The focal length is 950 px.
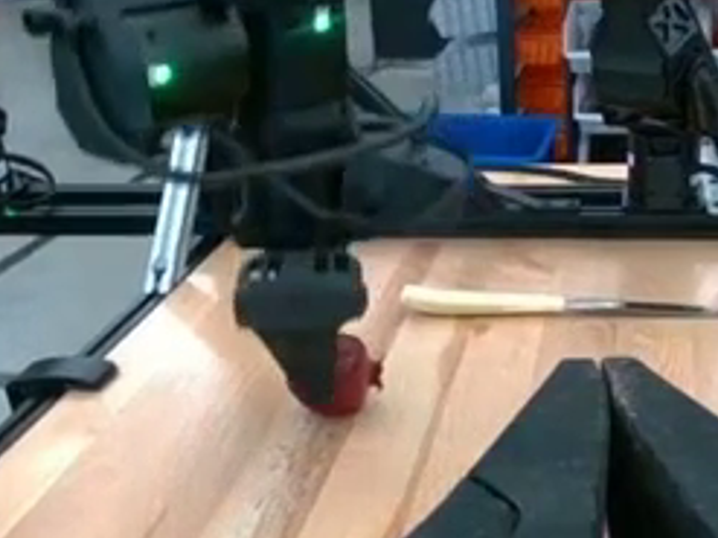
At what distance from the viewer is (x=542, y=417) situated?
0.282ft

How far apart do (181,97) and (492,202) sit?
1.268 ft

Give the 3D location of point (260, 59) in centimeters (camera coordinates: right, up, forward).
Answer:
(-4.2, 9.3, 42.2)

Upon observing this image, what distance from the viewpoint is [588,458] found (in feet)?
0.25

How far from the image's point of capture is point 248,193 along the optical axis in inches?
18.05

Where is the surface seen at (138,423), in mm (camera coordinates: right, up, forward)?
(-121, -86, 553)

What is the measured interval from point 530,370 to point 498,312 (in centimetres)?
7.7

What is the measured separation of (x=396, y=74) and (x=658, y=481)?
4.42 meters

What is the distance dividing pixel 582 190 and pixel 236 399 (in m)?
0.35

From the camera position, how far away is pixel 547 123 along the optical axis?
8.206 feet

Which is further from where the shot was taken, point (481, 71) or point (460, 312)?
point (481, 71)

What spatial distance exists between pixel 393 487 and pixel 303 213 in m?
0.14

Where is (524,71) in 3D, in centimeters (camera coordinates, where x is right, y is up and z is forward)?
(50.4, 59.6, 276.1)

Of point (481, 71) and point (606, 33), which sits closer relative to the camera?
point (606, 33)

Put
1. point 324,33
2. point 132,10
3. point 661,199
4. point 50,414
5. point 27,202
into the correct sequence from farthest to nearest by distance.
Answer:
point 27,202
point 661,199
point 50,414
point 324,33
point 132,10

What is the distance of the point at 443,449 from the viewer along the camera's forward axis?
19.45 inches

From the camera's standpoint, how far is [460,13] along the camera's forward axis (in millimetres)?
2732

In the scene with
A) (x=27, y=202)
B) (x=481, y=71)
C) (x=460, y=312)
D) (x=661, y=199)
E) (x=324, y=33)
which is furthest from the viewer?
(x=481, y=71)

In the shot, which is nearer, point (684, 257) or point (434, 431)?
point (434, 431)

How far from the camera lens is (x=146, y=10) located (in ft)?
1.27

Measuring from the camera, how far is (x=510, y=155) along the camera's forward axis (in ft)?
8.16

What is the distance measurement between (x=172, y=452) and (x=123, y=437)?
0.04m

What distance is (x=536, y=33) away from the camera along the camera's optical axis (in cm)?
270.3
